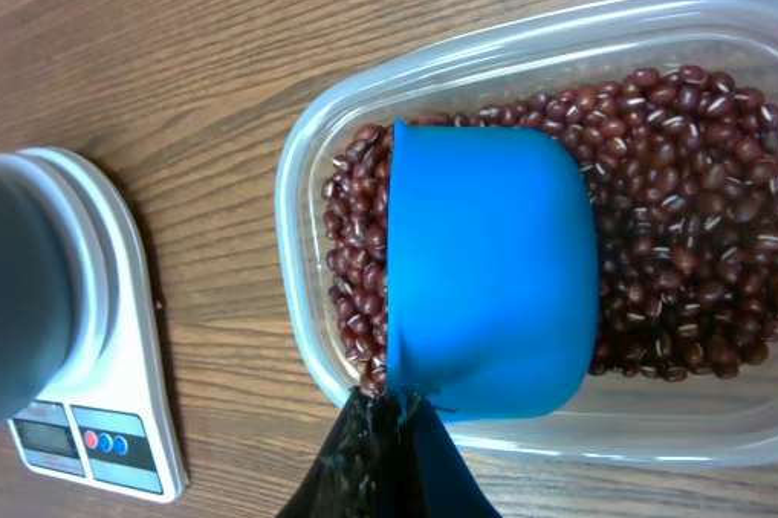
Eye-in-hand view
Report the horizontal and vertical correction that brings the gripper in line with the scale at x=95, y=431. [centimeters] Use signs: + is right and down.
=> (-19.3, 16.6)
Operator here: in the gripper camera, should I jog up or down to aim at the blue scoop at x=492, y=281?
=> up
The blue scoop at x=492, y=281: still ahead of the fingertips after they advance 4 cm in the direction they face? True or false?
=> False.
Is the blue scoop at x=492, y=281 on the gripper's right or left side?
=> right
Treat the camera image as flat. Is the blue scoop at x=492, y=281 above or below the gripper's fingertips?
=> Above.
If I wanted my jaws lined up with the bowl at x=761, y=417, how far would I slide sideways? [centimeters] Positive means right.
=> 8.7
